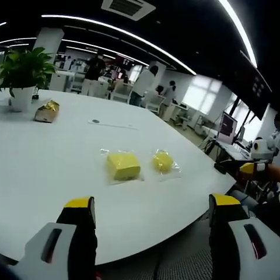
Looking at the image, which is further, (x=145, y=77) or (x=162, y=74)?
(x=162, y=74)

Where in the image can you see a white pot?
[21, 100]

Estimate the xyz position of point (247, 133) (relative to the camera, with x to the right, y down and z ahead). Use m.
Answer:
(3.815, -0.248, 3.194)

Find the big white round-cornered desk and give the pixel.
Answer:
(33, 169)

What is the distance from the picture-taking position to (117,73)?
10.644 ft

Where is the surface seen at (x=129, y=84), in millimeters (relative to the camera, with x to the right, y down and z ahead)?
(-285, -1349, 2788)

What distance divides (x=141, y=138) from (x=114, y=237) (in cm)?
52.2

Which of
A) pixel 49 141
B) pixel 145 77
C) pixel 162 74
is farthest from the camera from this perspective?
pixel 162 74

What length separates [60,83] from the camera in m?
2.36

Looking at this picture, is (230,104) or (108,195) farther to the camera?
(230,104)

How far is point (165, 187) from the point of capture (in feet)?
1.25

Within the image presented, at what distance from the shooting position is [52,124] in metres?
0.45

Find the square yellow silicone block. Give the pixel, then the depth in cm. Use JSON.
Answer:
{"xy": [123, 165], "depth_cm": 34.4}

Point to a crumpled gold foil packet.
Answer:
(47,111)

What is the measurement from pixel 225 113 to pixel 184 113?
169.63 inches

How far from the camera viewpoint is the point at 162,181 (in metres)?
0.40

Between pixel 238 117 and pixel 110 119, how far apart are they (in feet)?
15.89

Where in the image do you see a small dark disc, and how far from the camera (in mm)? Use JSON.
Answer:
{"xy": [96, 122], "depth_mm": 627}

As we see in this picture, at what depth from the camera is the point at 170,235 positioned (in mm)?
223

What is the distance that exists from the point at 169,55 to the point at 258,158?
5157 millimetres

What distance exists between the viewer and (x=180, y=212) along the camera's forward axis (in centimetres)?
29.8

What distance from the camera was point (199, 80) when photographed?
4812 millimetres

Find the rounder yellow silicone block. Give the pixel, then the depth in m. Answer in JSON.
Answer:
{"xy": [163, 162], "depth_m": 0.449}
